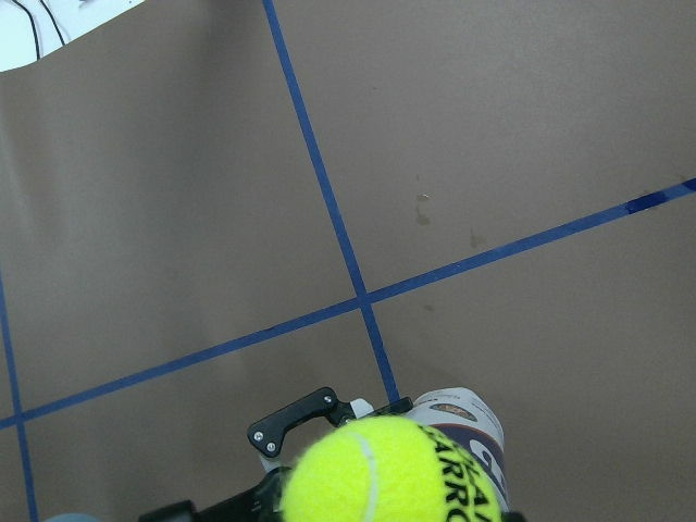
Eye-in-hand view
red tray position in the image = not visible
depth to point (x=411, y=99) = 18.2 inches
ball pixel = (x=390, y=473)
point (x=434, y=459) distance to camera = 5.2 inches
